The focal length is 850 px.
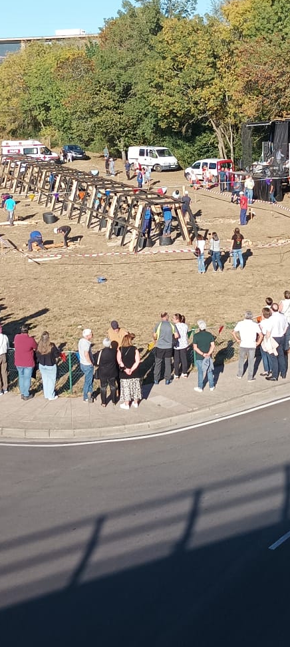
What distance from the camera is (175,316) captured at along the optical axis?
52.8 feet

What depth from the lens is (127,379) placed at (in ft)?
48.8

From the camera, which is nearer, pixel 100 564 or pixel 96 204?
pixel 100 564

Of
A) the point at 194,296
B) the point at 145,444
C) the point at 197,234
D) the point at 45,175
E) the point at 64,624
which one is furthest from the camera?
the point at 45,175

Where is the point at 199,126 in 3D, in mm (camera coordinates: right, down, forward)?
(3810, -13530, 57447)

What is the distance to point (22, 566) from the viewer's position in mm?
9660

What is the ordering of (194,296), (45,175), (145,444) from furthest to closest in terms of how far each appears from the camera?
(45,175)
(194,296)
(145,444)

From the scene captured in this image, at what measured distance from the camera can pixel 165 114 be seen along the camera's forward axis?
54.5 m

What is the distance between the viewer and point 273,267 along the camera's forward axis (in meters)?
27.3

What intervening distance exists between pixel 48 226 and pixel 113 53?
27.9 m

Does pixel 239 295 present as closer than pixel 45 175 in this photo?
Yes

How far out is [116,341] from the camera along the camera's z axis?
15025 mm

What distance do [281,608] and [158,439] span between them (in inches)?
195

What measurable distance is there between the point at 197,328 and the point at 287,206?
25697 millimetres

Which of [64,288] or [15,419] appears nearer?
[15,419]

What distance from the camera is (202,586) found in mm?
9227

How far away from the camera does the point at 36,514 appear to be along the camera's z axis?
10.9m

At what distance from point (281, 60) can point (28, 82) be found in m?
37.3

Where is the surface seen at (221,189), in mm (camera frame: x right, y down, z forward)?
(4169, -7328, 45990)

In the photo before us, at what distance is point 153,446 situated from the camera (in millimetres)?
13229

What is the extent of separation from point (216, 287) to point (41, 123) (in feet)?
186

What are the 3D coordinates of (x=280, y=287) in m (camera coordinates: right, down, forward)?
(3.85, -1.05, 24.43)

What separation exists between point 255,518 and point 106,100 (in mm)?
49859
